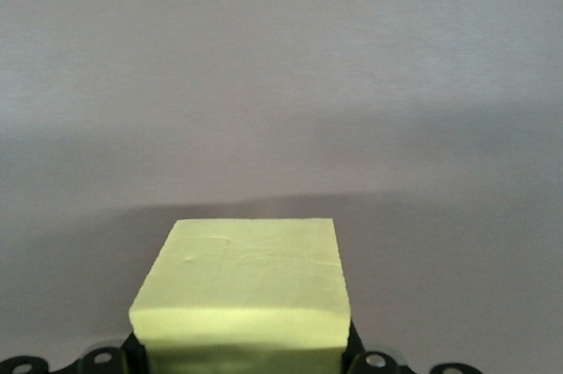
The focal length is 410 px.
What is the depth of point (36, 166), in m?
0.224
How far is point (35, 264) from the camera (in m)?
0.234
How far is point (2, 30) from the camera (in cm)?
21.1
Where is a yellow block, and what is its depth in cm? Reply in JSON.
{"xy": [238, 312], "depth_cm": 11.3}
